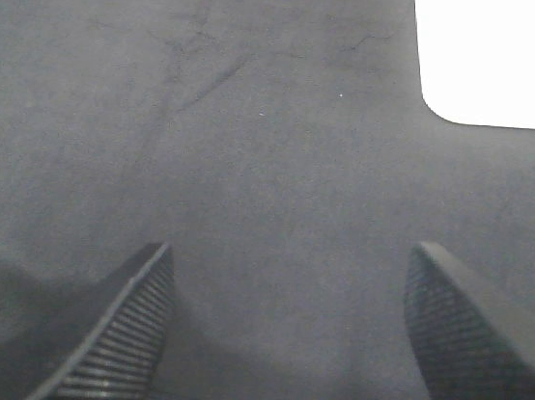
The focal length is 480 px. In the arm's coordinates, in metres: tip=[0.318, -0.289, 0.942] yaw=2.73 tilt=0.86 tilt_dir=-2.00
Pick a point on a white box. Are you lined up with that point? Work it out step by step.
White box: at (508, 23)
Where the gripper would land if lowered straight down: (276, 361)
Gap right in the image ≈ 0.222 m
Gap up in the image ≈ 0.302 m
Image right, in the arm's axes = (cos(yaw), sin(yaw)) = (cos(2.73), sin(2.73)) = (-0.916, 0.400)
Image up, in the arm's axes = (-sin(yaw), cos(yaw)) = (-0.400, -0.916)
Move = gap right · image right + gap up · image up = 0.222 · (-0.916, 0.400) + 0.302 · (-0.400, -0.916) = (-0.324, -0.188) m
Goal = tip + move = (0.318, -0.289) + (-0.324, -0.188) = (-0.006, -0.477) m
Length of the move = √((-0.324)² + (-0.188)²) = 0.375 m
Lined up (within 0.02 m)? 0.375 ≥ 0.02, so no
